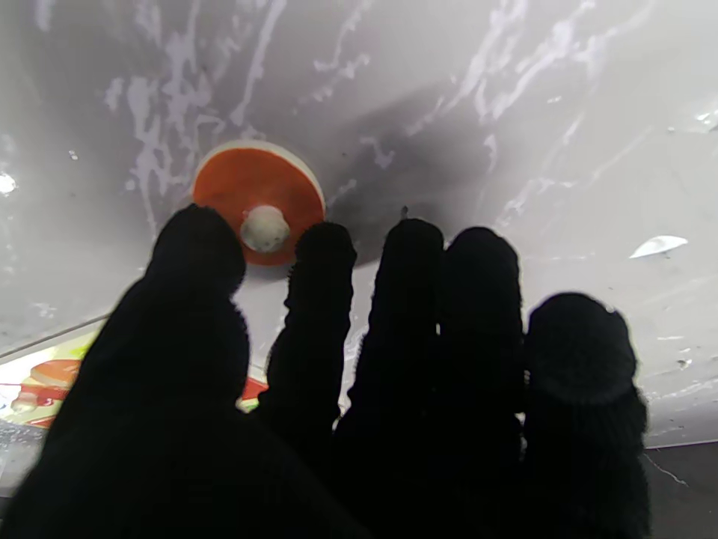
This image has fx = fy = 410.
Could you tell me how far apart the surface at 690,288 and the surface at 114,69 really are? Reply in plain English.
~212 millimetres

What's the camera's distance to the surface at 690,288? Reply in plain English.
Somewhere near 172 millimetres.

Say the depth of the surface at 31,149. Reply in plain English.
100 millimetres.

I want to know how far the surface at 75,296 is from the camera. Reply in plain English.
Around 160 millimetres.

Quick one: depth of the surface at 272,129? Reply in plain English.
Approximately 99 millimetres.

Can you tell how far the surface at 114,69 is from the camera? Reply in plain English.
The depth is 84 millimetres.

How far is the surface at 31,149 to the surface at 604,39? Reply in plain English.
About 138 millimetres.

